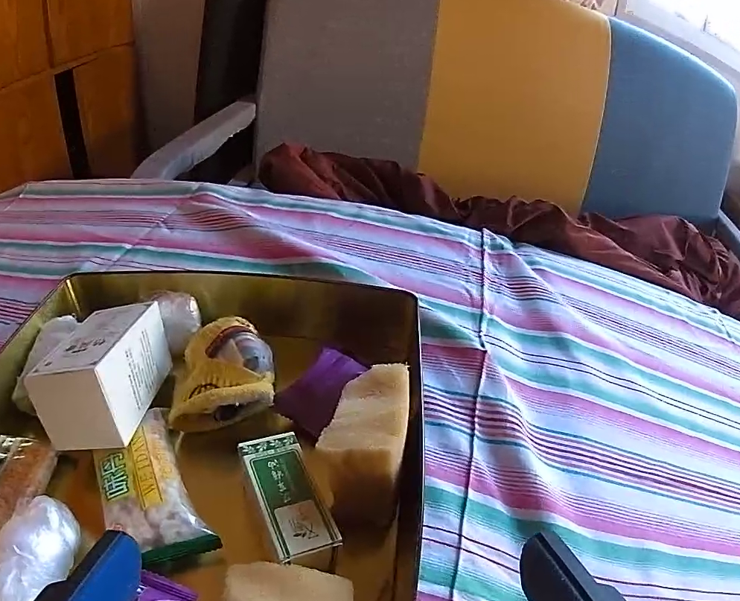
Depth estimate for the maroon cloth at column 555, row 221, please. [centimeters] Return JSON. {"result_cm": 50.3}
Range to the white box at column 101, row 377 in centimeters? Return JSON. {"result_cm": 19.3}
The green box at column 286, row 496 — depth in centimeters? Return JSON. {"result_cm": 19.2}
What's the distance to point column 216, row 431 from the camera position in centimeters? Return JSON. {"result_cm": 25.6}
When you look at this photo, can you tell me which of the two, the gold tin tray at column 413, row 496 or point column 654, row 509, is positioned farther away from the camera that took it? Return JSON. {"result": "point column 654, row 509"}
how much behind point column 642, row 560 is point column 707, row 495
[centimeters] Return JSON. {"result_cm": 4.6}
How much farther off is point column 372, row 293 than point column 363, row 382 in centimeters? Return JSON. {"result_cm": 7.4}
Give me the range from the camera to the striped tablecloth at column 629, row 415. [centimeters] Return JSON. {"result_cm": 30.3}
